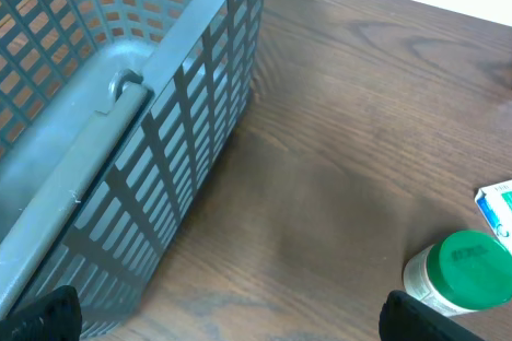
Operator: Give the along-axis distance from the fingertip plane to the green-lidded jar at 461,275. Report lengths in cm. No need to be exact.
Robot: 16 centimetres more.
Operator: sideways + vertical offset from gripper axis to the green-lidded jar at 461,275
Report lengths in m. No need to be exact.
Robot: Shift 0.19 metres right and 0.13 metres down.
